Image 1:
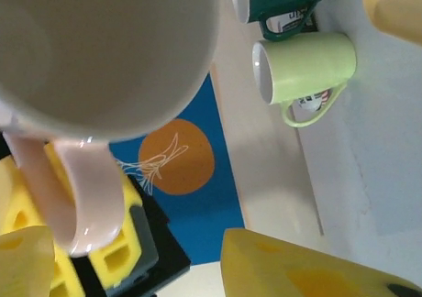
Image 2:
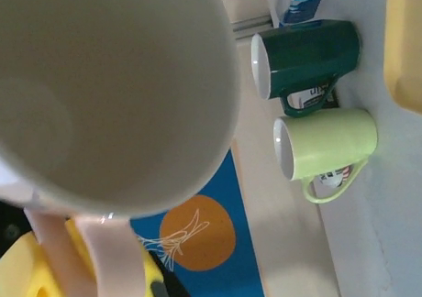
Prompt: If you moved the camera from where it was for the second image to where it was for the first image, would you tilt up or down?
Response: Down.

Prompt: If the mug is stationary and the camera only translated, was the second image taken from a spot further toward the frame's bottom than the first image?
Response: No.

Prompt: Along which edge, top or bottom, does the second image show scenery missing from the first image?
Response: Top.

